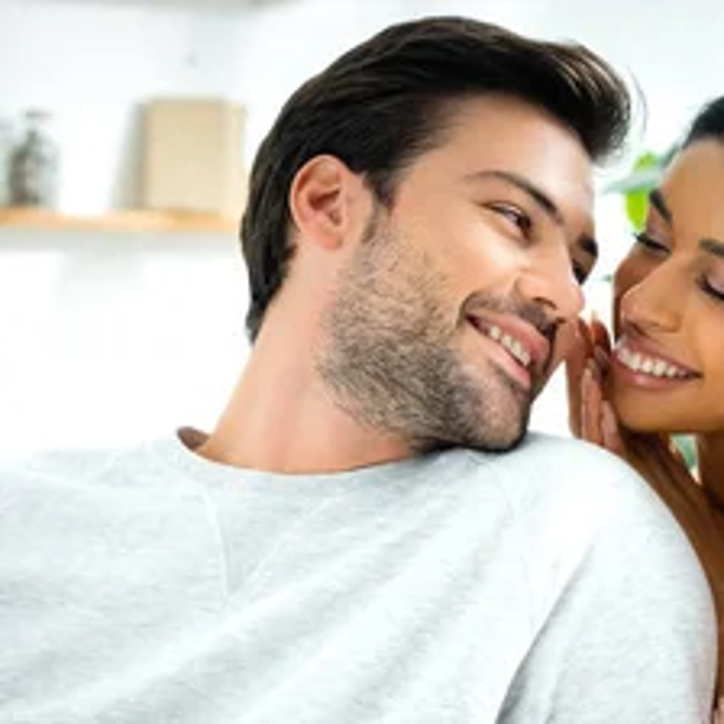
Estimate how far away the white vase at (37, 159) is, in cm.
434.4
